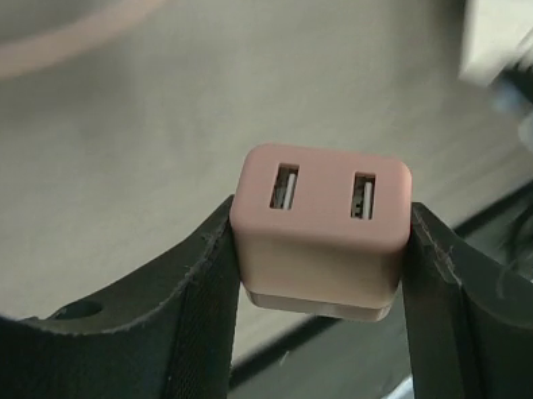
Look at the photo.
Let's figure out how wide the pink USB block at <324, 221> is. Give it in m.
I'd say 0.040 meters.
